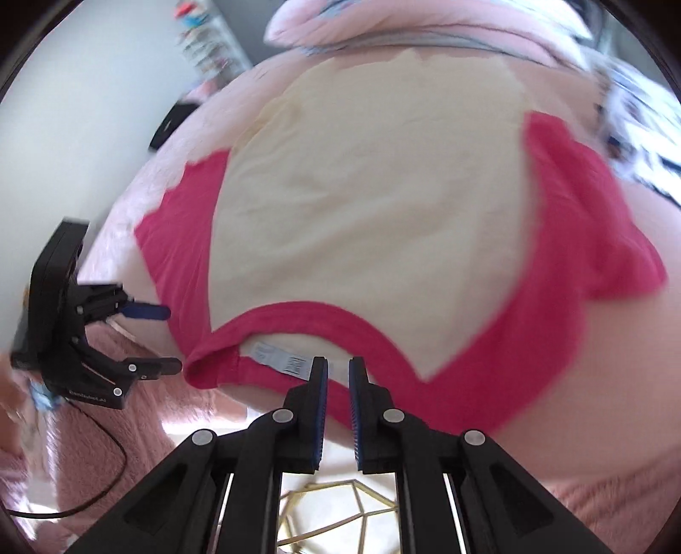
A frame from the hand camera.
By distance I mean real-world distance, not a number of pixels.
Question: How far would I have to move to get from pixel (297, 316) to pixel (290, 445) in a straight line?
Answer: approx. 132 millimetres

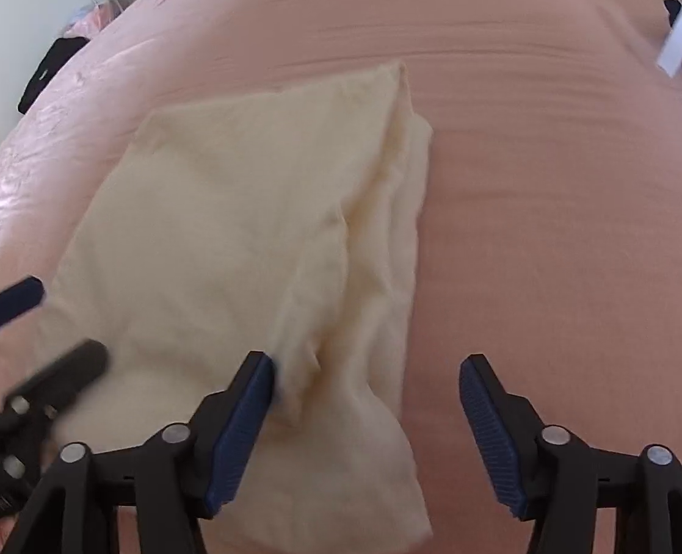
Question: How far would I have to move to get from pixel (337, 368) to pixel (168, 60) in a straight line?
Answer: approx. 476 millimetres

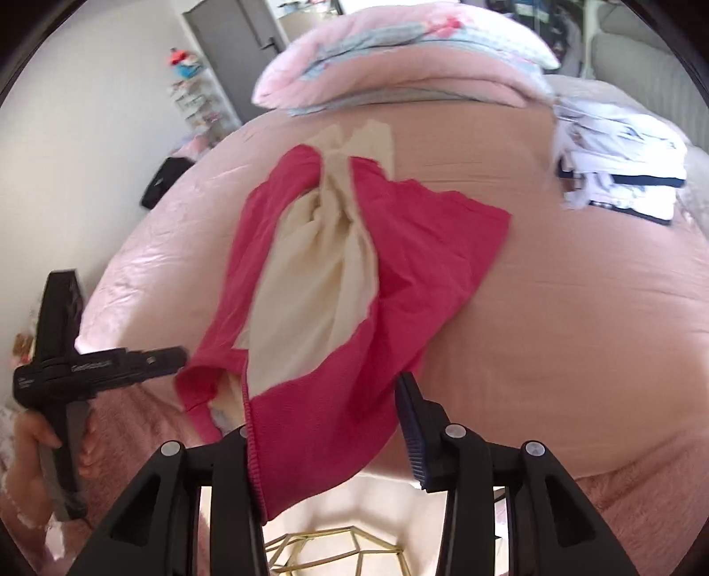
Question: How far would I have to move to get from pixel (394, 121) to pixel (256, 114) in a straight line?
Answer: approx. 2601 millimetres

